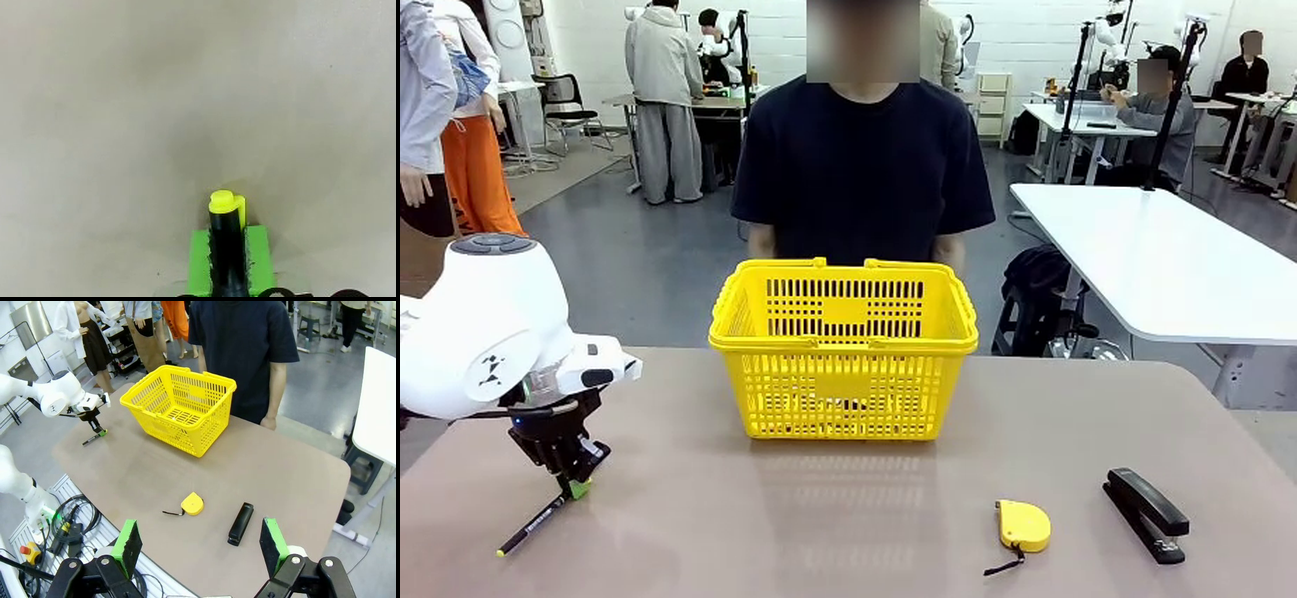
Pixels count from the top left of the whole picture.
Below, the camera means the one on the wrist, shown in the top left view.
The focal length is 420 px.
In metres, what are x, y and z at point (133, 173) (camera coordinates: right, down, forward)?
(-0.024, 0.009, 0.155)

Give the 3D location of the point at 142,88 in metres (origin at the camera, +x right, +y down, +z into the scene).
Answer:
(-0.019, -0.021, 0.143)

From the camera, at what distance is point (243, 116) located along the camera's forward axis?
0.143 meters

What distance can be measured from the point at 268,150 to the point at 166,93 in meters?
0.041

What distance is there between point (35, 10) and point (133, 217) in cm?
8.6

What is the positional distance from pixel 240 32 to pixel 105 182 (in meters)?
0.075

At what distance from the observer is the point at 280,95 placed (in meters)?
0.139

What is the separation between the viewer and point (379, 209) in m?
0.149

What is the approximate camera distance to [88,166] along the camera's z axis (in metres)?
0.156

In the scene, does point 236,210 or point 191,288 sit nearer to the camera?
point 191,288

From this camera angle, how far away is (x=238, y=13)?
13.1cm

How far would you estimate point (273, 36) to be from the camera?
0.132 metres

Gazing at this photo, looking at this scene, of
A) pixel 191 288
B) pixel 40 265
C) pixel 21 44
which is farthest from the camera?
pixel 40 265

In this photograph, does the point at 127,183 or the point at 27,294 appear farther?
the point at 27,294

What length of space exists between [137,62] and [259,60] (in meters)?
0.041

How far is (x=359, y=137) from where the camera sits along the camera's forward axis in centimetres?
14.0

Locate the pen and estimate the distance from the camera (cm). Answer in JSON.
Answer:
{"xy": [226, 226], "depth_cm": 14.5}

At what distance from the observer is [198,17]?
0.133 m
